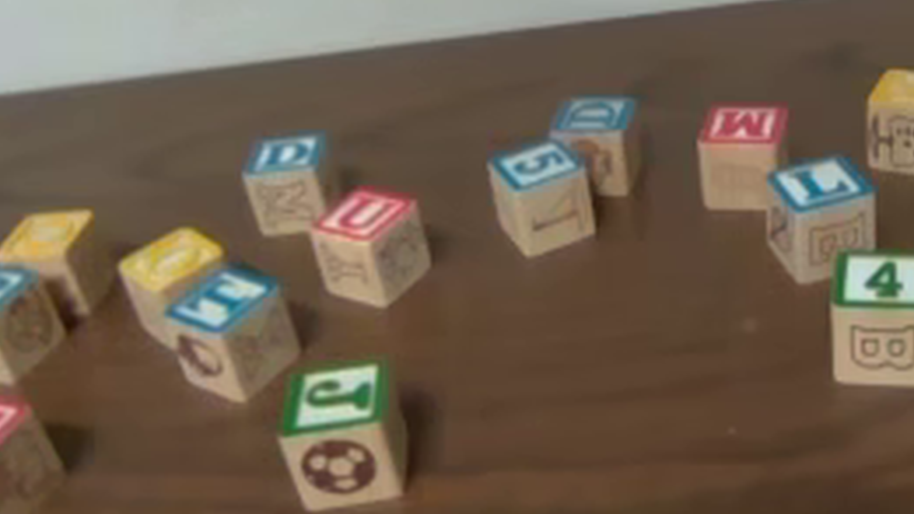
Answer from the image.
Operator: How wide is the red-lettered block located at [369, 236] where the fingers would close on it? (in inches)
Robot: 1.5 inches, roughly.
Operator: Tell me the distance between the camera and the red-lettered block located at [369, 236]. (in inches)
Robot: Estimated at 16.0 inches.
